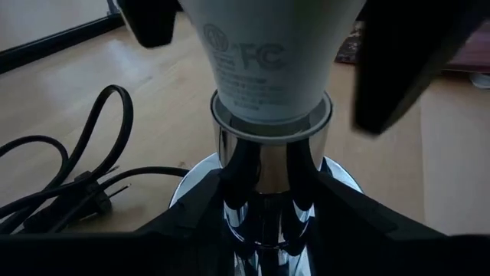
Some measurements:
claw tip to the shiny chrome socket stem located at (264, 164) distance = 32mm
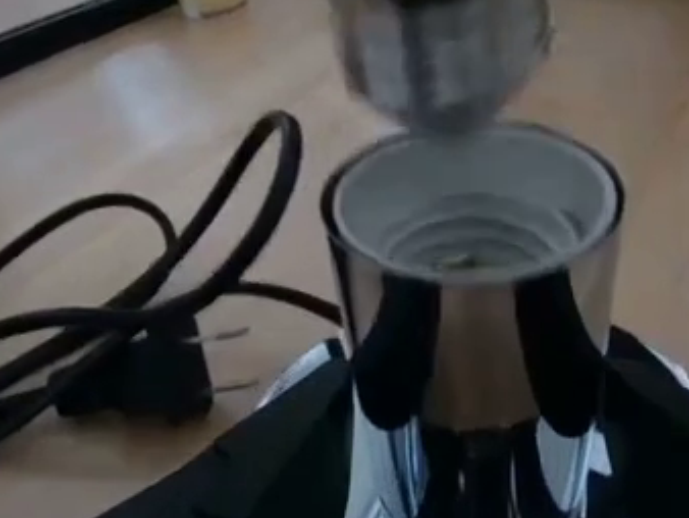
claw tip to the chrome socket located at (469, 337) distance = 32mm
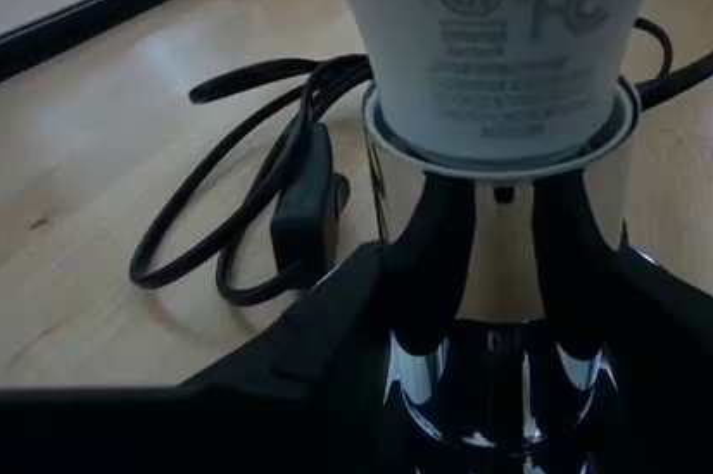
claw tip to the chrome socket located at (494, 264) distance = 29mm
